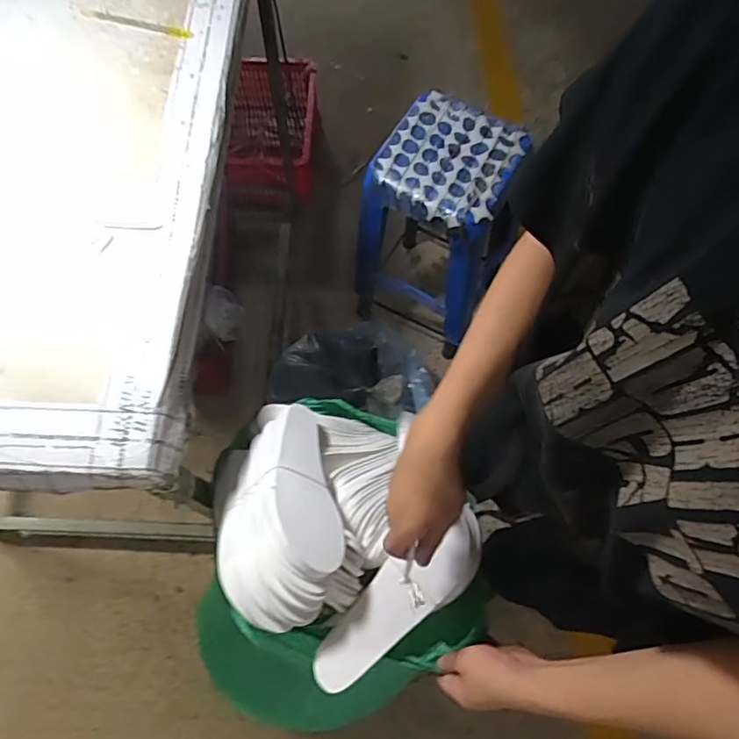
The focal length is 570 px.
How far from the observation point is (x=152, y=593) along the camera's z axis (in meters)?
1.370

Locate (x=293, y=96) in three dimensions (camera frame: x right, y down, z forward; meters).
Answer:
(-0.246, -0.887, 1.833)

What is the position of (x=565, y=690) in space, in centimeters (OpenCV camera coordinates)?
(17.3, 28.2, 49.7)

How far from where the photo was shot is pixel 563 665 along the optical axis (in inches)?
20.76

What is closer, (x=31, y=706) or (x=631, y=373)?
(x=631, y=373)

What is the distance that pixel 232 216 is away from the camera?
175.0 cm

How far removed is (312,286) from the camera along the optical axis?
5.876 feet

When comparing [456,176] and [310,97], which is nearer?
[456,176]

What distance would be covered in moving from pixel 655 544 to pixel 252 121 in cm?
185.1

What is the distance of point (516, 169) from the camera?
1104 millimetres

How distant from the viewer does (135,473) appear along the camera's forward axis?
590 millimetres

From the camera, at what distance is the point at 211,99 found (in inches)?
31.18

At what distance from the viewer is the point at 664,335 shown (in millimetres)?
283

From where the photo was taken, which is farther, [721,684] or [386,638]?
[386,638]

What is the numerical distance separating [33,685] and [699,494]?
154.7 centimetres

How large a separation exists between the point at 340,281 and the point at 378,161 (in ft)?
2.437

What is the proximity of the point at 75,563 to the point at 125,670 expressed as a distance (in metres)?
0.284

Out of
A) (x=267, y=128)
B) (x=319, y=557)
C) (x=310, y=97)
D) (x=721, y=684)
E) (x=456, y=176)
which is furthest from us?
(x=267, y=128)

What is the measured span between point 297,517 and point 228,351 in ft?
2.959

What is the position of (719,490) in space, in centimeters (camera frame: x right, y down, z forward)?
(17.1, 5.9, 27.7)

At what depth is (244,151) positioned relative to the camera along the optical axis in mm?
1814

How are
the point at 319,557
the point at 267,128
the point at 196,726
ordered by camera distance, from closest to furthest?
the point at 319,557, the point at 196,726, the point at 267,128

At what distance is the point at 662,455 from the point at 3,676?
1575 mm
